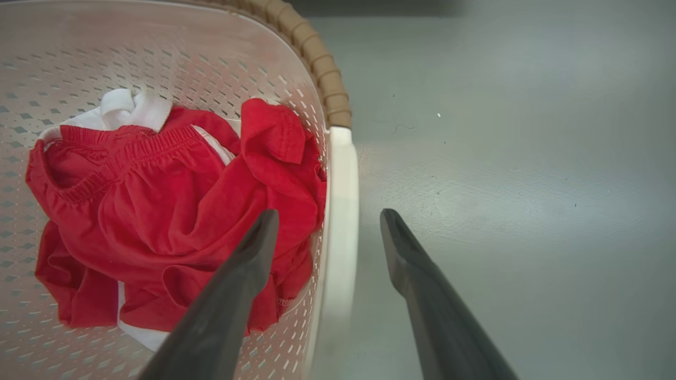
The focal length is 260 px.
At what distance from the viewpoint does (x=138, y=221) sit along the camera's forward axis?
17.9cm

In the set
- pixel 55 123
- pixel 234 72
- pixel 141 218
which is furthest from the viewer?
pixel 55 123

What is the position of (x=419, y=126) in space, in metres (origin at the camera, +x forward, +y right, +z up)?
(0.221, 0.067, 0.071)

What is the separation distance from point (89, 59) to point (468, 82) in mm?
281

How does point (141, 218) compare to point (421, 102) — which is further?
point (421, 102)

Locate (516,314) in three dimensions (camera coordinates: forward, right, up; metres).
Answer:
(0.215, 0.148, -0.088)

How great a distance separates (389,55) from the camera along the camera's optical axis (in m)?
0.222

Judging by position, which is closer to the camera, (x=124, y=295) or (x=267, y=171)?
(x=267, y=171)

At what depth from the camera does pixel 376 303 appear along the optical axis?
231mm

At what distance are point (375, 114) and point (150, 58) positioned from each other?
0.164m

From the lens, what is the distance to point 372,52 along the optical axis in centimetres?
22.3

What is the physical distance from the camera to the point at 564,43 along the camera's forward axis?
0.205 metres

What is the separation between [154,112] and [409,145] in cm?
20.7

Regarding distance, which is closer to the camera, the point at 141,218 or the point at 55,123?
the point at 141,218

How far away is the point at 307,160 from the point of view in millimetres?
197

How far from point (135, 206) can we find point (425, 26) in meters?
0.267

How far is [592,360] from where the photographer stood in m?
0.208

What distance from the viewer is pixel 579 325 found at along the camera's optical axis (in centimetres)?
20.9

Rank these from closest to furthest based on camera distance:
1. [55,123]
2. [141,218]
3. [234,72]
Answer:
[234,72], [141,218], [55,123]

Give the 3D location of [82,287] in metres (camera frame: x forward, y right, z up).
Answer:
(0.201, -0.210, -0.064)

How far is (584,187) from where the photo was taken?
207mm

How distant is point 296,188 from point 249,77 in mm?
76

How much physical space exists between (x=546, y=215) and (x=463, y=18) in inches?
7.01
